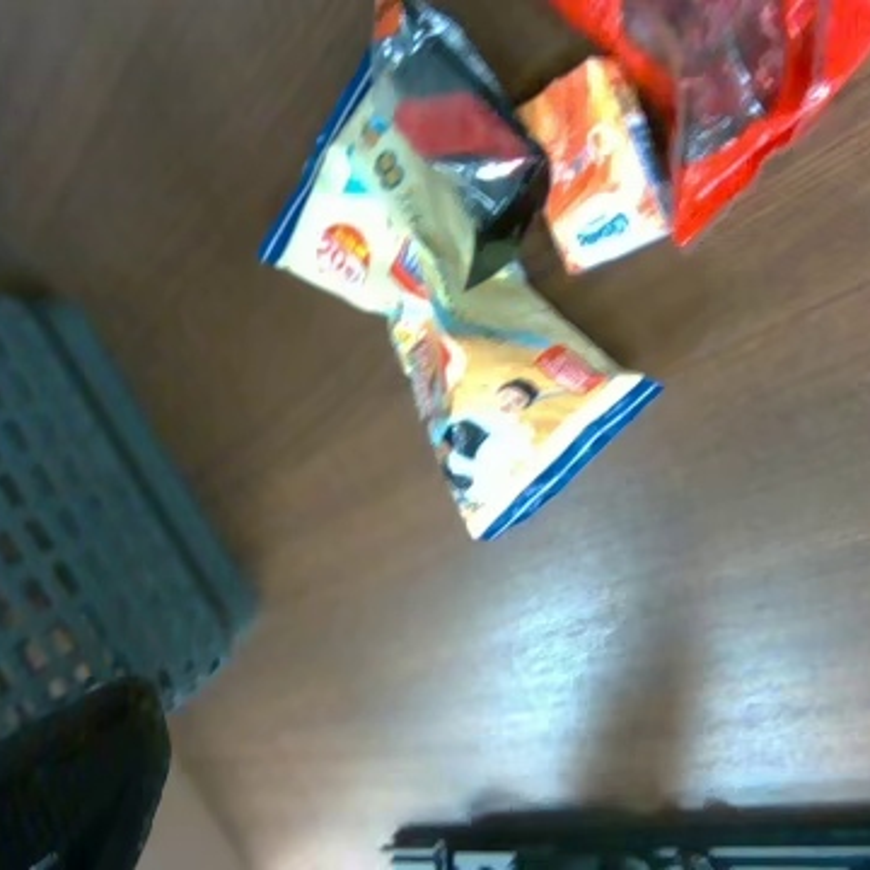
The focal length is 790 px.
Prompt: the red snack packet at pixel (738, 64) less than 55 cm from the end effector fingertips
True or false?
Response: true

